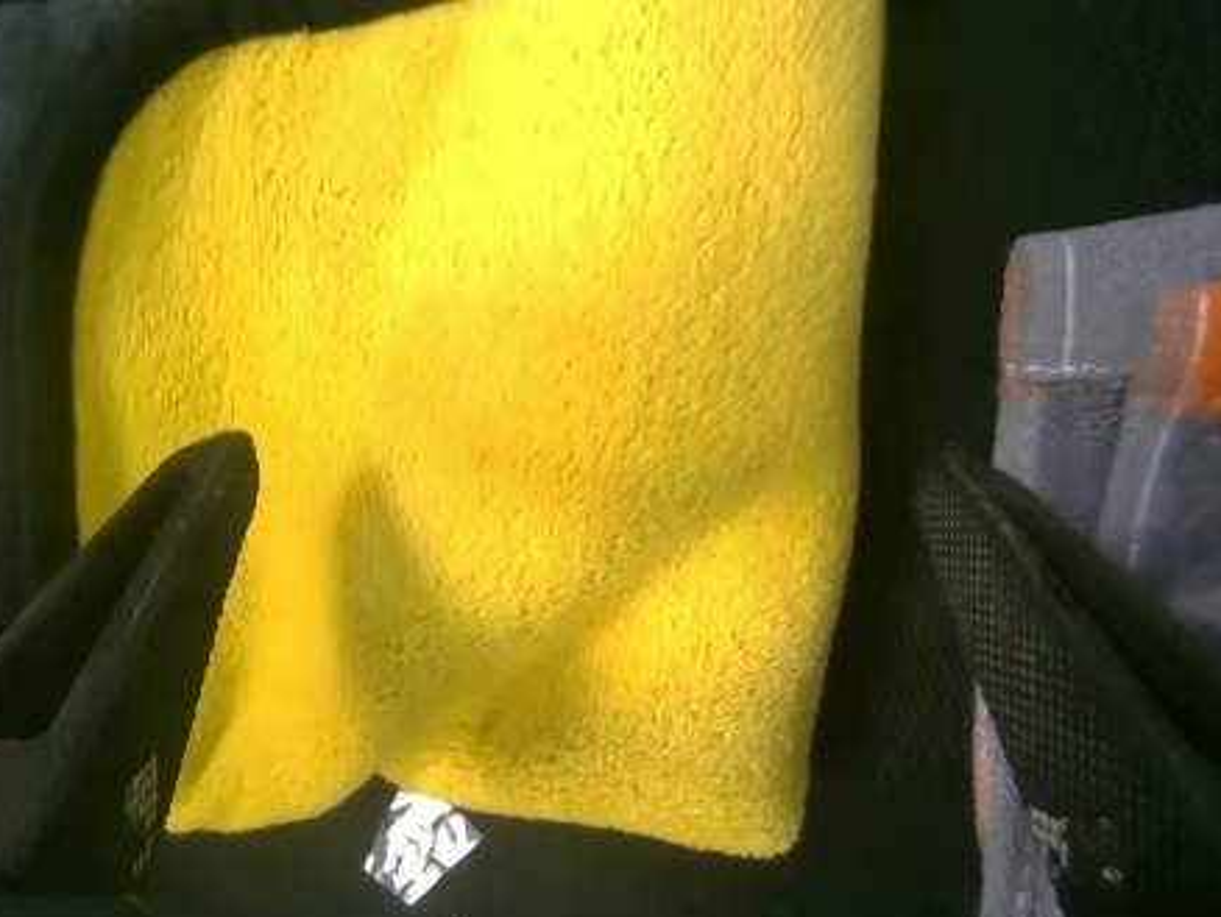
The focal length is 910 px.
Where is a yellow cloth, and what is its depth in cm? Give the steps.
Location: (475, 252)
Opposite edges: (76, 395), (856, 429)
Size in pixels = √((856 − 76)² + (429 − 395)²) = 781 px
Actual size ≈ 12.9 cm
Depth = focal length × actual size / size in pixels = 910 × 12.9 / 781 = 15.0 cm
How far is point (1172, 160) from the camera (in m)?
0.130
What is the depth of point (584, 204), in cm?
13.0
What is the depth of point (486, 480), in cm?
13.9
